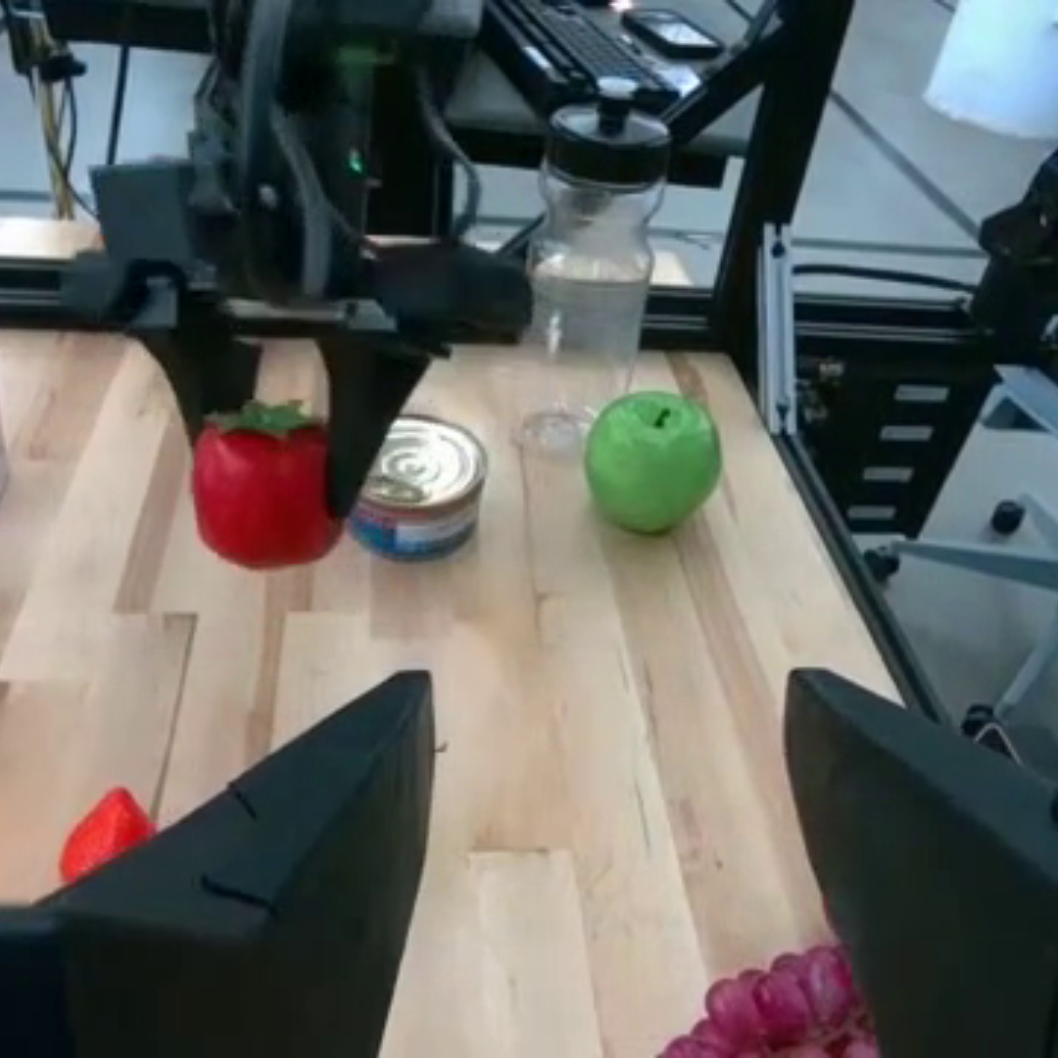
Prompt: With the gripper opened to 80 mm, will the tomato @ <260, 480> fit between the fingers?
Response: Yes.

Prompt: How much distance lies between the tomato @ <260, 480> and the can @ <421, 495>, point to point (mm)? Digits only.
Response: 165

Prompt: From where this photo was taken, how far away is the can @ <421, 495> (mm)? Digits only.
Response: 516

